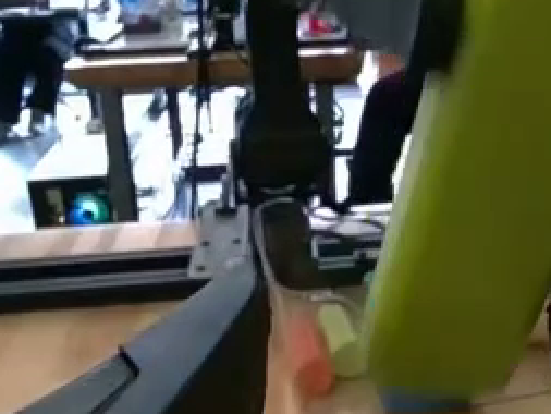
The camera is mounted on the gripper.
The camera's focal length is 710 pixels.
**Question:** Please tell me the depth of point (251, 40) as seen from the camera. [millimetres] A rough figure will do. Spell it out.
**Answer:** five hundred sixty millimetres

**Question:** Judge whether point (162, 184) lies more than 2000 millimetres away from the camera.
**Answer:** yep

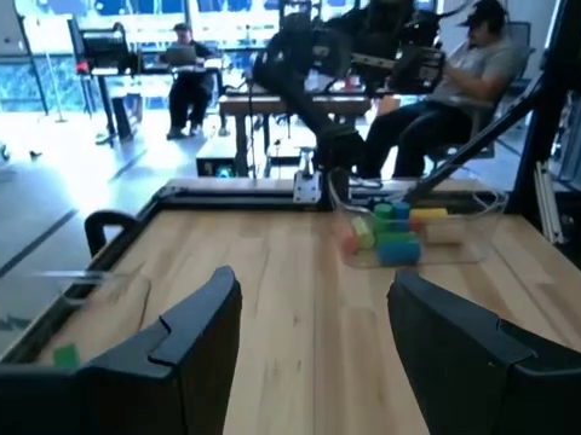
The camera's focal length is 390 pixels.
**Question:** Please tell me the depth of point (301, 57) as seen from the camera. [millimetres] A rough figure will do. Spell it out.
**Answer:** five hundred seventy millimetres

**Question:** Judge whether point (484, 33) lies more than 1200 millimetres away from the camera.
**Answer:** yep

